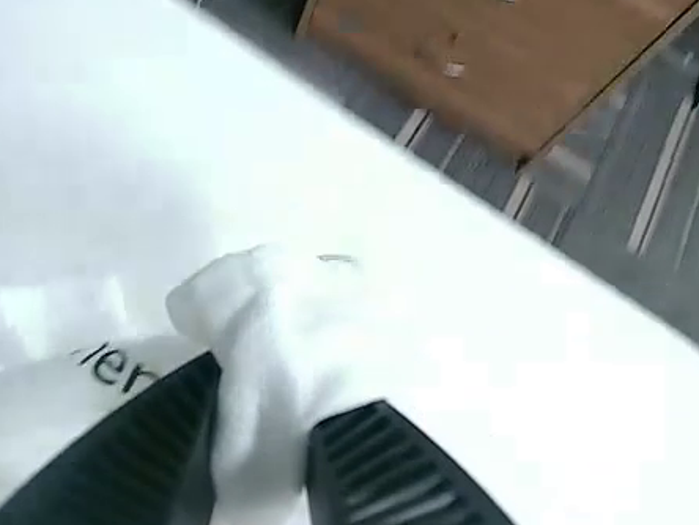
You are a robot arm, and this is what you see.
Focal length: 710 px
The distance of the striped floor at (666, 245) from point (148, 469) is about 145.7 cm.
The camera sees point (148, 469) at a depth of 9.8 cm.
Measured point to point, point (531, 119) and point (679, 322) are 46.0 cm apart.
From where the picture was taken, the striped floor at (666, 245) is about 140.8 cm away.
